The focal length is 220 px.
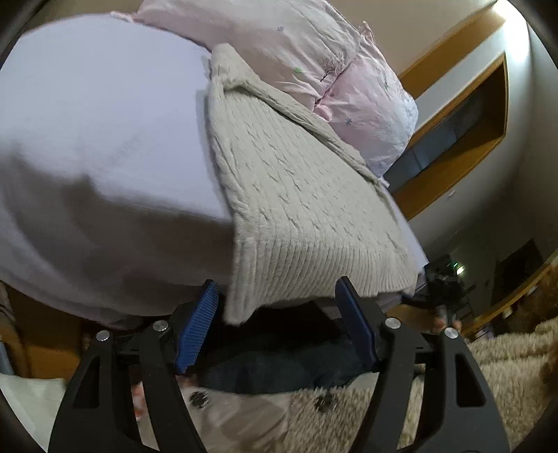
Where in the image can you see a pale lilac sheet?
(98, 115)

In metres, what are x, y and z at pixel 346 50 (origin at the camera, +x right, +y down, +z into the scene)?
(0.209, -0.532, 0.453)

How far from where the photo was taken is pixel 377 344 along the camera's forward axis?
62 millimetres

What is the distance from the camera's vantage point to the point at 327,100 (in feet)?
1.794

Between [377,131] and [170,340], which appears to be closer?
[170,340]

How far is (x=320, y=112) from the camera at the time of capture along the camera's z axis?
540 mm

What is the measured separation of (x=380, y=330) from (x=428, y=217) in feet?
7.244

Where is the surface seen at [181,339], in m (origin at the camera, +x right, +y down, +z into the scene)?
(-0.034, 0.041, 0.064)

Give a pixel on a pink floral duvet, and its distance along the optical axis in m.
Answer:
(314, 52), 0.409 m

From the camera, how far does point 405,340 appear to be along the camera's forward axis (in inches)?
2.29

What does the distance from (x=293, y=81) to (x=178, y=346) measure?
1.796ft

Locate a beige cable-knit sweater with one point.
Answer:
(296, 195)

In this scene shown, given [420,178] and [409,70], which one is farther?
[420,178]

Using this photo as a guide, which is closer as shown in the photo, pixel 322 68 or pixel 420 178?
pixel 322 68

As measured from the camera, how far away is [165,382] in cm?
4.1

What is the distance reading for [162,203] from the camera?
3.44 inches

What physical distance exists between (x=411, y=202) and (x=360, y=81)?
160.8 centimetres

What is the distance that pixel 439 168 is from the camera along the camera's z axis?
59.63 inches

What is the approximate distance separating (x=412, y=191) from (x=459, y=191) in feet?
1.701

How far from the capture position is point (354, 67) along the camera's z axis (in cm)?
50.7
